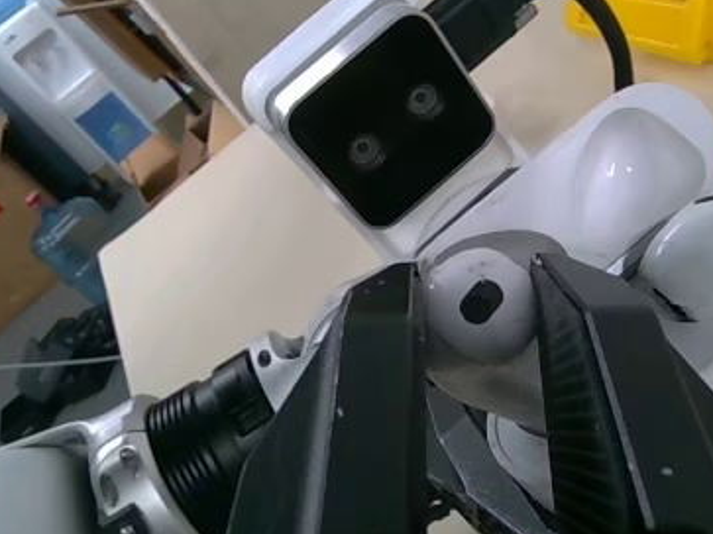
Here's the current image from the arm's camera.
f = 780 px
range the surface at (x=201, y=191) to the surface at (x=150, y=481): 49 centimetres
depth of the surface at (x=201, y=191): 72 centimetres
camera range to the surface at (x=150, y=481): 25 centimetres
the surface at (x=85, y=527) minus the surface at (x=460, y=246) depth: 14 centimetres
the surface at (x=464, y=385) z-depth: 11 centimetres
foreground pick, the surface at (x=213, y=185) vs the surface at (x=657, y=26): the surface at (x=657, y=26)
